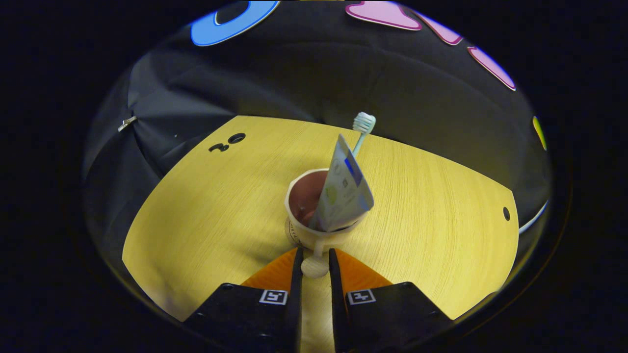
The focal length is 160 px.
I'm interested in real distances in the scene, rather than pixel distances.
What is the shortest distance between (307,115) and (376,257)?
0.370m

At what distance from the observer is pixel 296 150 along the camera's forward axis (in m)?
0.322

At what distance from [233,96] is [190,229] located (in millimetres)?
404

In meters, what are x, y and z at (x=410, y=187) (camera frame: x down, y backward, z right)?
(0.014, -0.253, 0.174)

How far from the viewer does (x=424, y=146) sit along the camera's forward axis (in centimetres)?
31.0

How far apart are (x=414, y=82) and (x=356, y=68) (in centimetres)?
11.1

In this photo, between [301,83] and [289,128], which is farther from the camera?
[289,128]

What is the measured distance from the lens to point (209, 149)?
13.45 inches

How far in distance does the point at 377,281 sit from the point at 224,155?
38.0cm

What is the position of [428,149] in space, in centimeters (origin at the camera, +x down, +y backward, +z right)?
(-8.7, -31.2, 27.7)

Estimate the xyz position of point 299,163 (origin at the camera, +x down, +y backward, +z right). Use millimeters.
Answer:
(-38, -297, -30)

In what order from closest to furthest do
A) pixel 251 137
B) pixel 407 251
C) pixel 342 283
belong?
pixel 342 283 < pixel 407 251 < pixel 251 137

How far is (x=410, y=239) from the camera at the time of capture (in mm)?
193

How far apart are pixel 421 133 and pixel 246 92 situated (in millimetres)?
460

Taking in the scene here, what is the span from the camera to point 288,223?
0.726 feet

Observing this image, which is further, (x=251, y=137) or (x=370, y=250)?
(x=251, y=137)

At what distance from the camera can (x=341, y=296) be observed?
0.231 feet

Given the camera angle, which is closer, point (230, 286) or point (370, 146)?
point (230, 286)

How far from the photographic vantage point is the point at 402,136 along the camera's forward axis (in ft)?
1.033

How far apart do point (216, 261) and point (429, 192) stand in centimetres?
38.8

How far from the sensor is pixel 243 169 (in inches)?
11.51

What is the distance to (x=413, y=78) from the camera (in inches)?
7.22

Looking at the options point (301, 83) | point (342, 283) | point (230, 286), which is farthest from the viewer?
point (301, 83)
